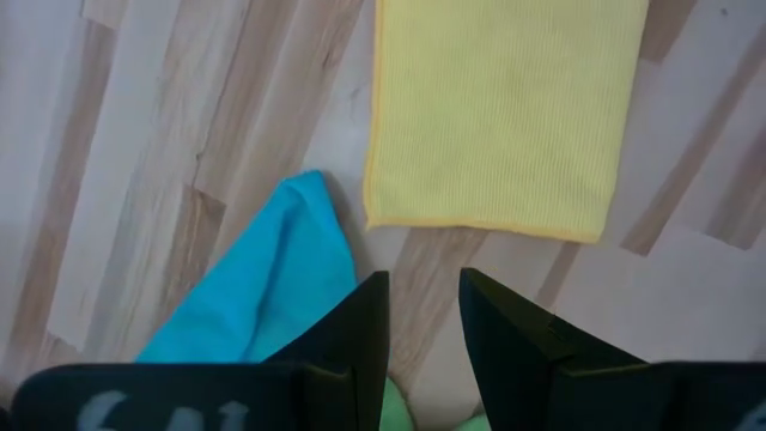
Q: I need to line up with the yellow fabric at (504, 72). How far sideways? Reply in plain English.
A: It's 5.9 centimeters right.
Q: need the TCP aimed at the yellow fabric at (504, 72), camera frame up or down? Reply in plain English.
A: Shift up, then it points at the yellow fabric at (504, 72).
